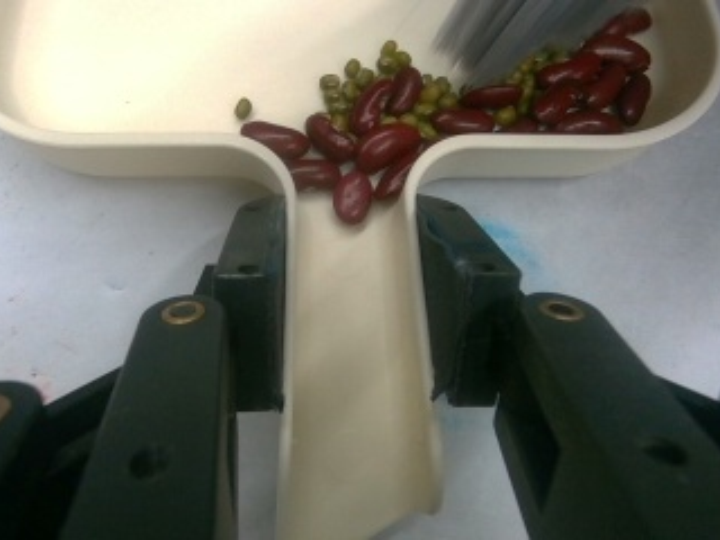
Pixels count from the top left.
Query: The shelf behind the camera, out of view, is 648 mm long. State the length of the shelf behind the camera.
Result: The shelf behind the camera is 648 mm long.
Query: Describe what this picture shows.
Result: A dark two-fingered gripper holds the narrow channel of a cream-coloured tray containing red kidney beans and small green beans, with a blurry grey object at the upper right.
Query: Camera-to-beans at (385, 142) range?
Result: 100 millimeters
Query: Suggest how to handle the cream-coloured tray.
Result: Grip the narrow channel firmly from both sides and keep the tray level so that nothing spills out of the open end.
